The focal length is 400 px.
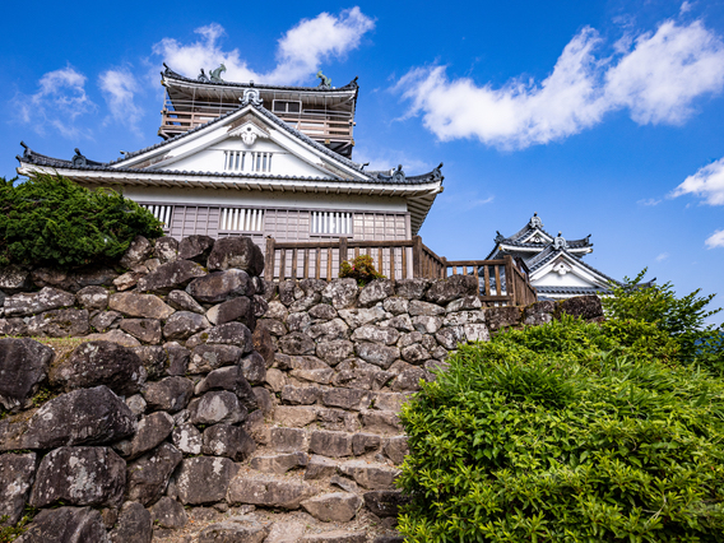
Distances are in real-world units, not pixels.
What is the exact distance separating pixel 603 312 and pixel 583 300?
0.32 m

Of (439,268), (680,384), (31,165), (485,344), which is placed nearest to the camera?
(680,384)

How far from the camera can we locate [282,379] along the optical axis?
6597 mm

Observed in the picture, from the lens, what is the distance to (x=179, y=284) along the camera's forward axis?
17.4 feet

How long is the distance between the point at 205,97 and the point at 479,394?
22.2 m

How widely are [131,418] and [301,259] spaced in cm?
799

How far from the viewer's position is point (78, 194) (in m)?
5.16

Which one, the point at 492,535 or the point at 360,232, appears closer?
the point at 492,535

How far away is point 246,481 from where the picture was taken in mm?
4671

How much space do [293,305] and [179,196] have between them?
6775 millimetres

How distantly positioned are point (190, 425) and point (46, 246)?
2.61 metres

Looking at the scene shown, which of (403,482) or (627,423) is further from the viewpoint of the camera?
(403,482)

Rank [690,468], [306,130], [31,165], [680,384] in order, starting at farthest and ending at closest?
[306,130] → [31,165] → [680,384] → [690,468]

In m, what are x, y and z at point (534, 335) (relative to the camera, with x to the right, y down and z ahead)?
(2.08, 0.77, 4.80)

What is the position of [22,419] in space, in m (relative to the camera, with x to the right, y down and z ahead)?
(-2.85, 1.25, 3.49)

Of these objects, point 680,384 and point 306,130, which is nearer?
point 680,384

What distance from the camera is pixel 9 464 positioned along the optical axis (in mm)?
3286

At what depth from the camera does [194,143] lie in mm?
13093

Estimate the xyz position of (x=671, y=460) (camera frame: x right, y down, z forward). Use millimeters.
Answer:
(1744, 1066, 2222)

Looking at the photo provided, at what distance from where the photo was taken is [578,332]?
4.63 meters

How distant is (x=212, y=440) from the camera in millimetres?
4703

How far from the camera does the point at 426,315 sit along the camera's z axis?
24.2 feet

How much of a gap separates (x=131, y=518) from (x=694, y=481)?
14.4 ft
